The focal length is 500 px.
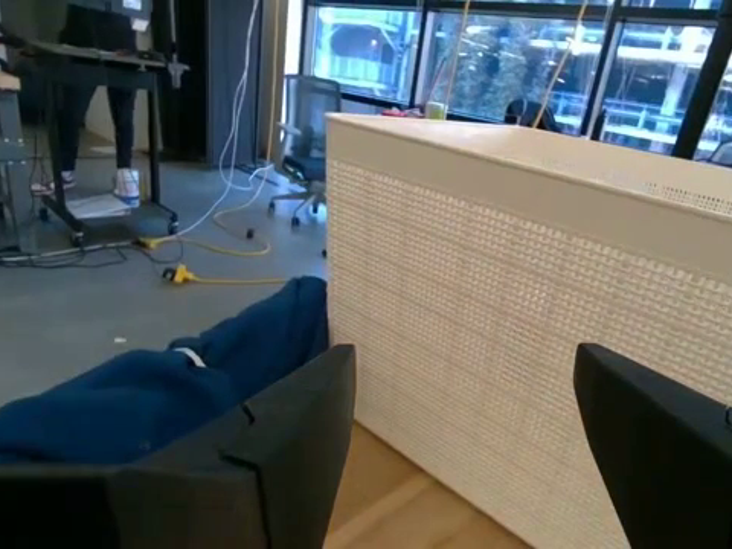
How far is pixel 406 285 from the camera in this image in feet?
0.977

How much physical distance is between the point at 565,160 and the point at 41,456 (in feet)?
1.571

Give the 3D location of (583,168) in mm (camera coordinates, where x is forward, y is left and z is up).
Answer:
(479, -219, 107)

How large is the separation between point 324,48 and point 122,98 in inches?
88.99

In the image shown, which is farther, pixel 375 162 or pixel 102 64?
pixel 102 64

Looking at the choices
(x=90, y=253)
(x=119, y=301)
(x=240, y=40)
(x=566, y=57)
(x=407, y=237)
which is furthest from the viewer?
(x=240, y=40)

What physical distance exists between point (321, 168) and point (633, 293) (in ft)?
11.272

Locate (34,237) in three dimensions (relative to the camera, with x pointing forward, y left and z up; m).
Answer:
(2.674, 1.688, 0.191)

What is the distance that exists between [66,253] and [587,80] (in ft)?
10.998

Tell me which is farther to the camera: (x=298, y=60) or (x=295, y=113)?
(x=298, y=60)

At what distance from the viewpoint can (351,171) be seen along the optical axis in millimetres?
307

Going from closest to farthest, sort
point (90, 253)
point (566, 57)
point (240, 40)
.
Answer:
point (90, 253) < point (566, 57) < point (240, 40)

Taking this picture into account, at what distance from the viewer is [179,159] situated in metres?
4.650

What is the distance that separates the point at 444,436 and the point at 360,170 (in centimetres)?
17.6

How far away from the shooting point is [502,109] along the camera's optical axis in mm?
3682

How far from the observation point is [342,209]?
32.2cm

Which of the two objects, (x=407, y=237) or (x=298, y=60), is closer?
(x=407, y=237)

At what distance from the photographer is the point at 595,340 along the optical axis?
0.740ft

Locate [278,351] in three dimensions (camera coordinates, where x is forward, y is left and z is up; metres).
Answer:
(0.345, 0.059, -0.053)

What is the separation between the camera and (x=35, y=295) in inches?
87.28

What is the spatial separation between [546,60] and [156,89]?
2558 mm

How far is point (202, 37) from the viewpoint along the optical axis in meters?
4.012

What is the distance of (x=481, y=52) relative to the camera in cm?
372.4
